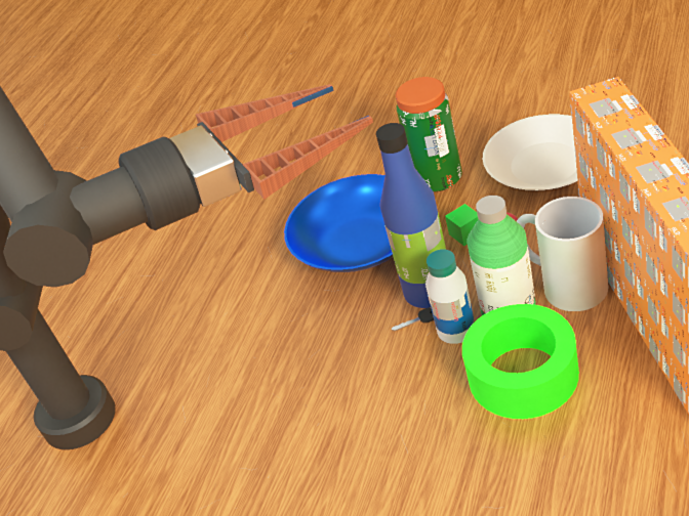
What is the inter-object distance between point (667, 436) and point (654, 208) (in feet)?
0.76

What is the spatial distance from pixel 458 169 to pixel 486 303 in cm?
26.2

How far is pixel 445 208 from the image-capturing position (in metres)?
1.28

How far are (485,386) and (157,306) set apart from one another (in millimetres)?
465

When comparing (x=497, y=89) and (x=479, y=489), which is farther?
(x=497, y=89)

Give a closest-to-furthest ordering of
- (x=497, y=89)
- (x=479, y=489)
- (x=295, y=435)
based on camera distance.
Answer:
1. (x=479, y=489)
2. (x=295, y=435)
3. (x=497, y=89)

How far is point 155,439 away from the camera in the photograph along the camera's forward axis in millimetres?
1106

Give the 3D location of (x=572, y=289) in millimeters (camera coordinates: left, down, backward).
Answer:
(-246, 34, -1079)

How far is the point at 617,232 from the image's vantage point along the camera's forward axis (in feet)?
3.35

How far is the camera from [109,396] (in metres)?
1.14

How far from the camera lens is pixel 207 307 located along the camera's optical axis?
1245 mm

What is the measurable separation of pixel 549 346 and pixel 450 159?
1.052 ft

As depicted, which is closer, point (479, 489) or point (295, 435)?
point (479, 489)

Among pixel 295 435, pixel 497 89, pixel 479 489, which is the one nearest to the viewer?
pixel 479 489

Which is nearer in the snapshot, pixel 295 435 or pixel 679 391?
pixel 679 391

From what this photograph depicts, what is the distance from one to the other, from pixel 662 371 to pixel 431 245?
0.28 m

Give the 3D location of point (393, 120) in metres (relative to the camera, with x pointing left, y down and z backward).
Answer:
(-0.070, -0.199, -1.449)

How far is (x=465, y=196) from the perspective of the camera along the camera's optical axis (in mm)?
1288

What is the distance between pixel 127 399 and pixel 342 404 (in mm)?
259

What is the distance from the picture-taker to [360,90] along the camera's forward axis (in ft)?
5.00

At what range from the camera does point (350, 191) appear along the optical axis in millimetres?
1313

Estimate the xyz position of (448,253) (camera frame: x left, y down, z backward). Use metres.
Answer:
(-0.109, -0.005, -1.056)

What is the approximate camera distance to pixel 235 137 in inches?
59.38
